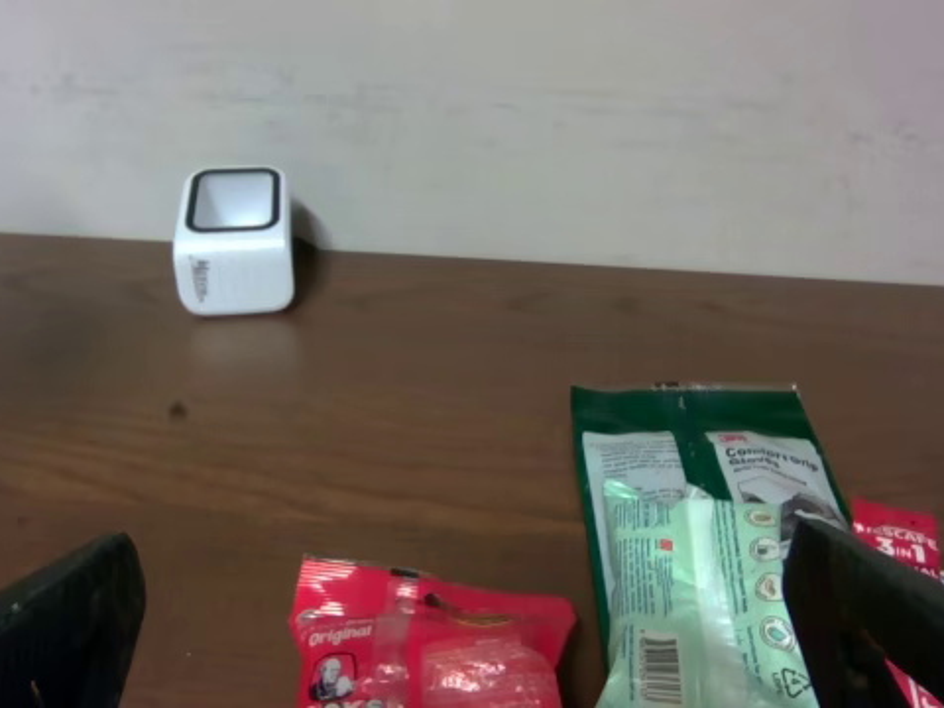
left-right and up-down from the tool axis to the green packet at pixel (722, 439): right: 150 millimeters, down: 122 millimeters
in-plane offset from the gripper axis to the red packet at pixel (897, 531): right: 192 millimeters, down: 114 millimeters
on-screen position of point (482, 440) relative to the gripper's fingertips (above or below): above
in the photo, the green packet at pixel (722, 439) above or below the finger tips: above
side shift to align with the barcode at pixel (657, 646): right: 76 millimeters
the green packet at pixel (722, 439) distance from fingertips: 303 millimeters
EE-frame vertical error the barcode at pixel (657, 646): down: 127 millimeters
